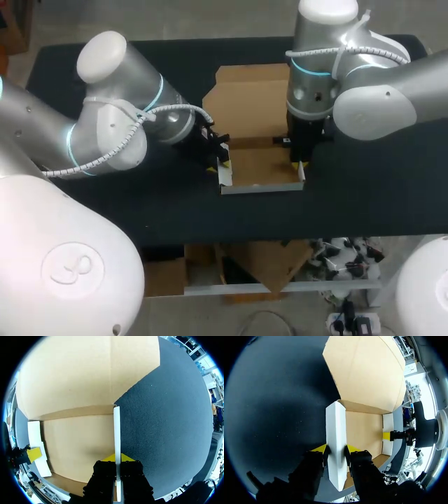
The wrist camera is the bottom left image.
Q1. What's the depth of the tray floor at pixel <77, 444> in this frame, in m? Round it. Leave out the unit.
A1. 0.10

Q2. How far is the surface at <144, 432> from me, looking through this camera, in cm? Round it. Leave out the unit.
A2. 10

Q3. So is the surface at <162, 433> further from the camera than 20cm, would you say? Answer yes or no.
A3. no

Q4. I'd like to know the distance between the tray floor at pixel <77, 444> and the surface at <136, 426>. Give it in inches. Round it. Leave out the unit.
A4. 4

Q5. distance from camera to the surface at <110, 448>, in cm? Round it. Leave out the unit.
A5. 10

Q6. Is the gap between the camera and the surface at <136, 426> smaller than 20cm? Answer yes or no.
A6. yes

